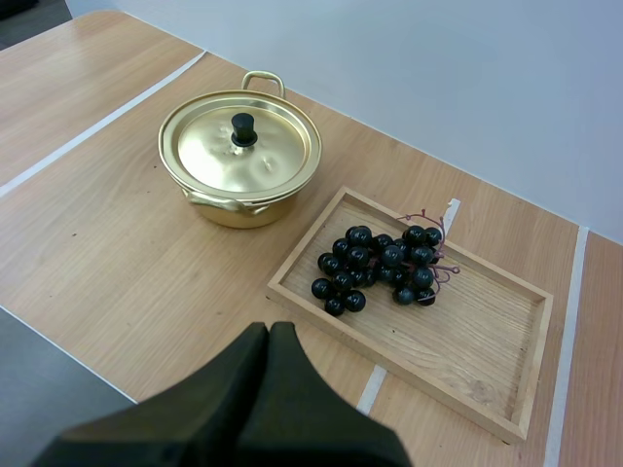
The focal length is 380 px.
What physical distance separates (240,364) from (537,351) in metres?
0.369

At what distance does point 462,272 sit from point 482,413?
0.486 feet

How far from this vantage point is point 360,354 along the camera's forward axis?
1.183 feet

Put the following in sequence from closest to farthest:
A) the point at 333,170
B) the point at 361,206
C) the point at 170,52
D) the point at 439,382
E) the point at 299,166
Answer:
the point at 439,382 < the point at 299,166 < the point at 361,206 < the point at 333,170 < the point at 170,52

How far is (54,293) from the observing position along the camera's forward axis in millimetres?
356

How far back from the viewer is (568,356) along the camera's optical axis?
1.268 ft

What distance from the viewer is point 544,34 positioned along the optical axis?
14.47 inches

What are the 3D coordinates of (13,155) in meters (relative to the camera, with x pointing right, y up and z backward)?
(-0.354, 0.095, -0.441)

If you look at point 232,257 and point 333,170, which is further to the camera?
point 333,170

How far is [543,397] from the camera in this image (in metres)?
0.359

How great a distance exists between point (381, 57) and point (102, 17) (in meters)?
0.479

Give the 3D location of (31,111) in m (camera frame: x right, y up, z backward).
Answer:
(-0.365, 0.161, -0.484)

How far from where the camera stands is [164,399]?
0.219ft

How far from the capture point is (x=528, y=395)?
0.335 metres

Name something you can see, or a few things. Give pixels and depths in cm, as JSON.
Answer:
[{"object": "wooden tray", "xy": [486, 350], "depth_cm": 37.1}, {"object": "black knob", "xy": [243, 127], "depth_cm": 37.2}]

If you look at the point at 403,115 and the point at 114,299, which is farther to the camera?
the point at 403,115

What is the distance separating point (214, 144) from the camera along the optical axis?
390 millimetres

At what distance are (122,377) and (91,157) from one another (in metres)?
0.275
